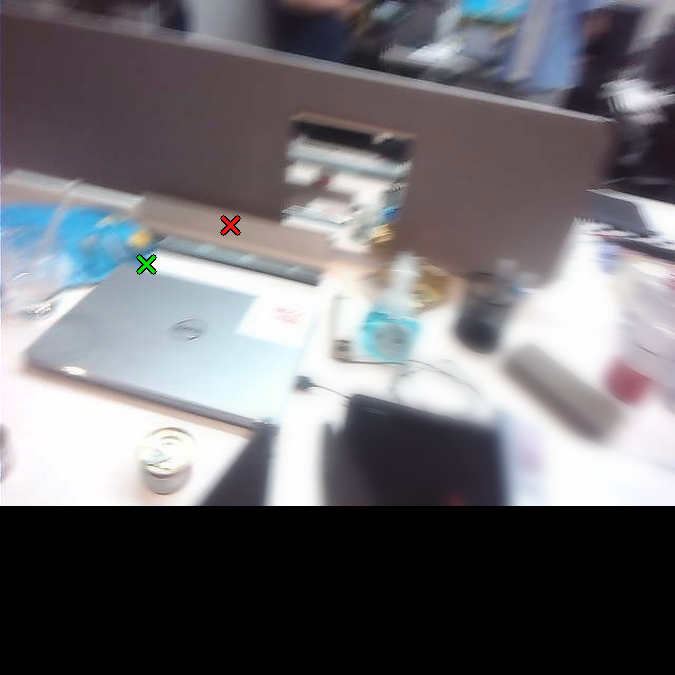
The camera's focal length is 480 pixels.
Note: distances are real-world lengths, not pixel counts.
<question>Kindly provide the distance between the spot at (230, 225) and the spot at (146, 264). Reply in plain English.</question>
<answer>Straight-line distance, the spot at (230, 225) to the spot at (146, 264): 16.6 cm.</answer>
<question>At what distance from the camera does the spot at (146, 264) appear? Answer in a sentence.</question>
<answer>From where the picture was taken, the spot at (146, 264) is about 80.7 cm away.</answer>
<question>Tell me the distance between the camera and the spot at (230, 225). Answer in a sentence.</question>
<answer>The distance between the lens and the spot at (230, 225) is 89.8 cm.</answer>
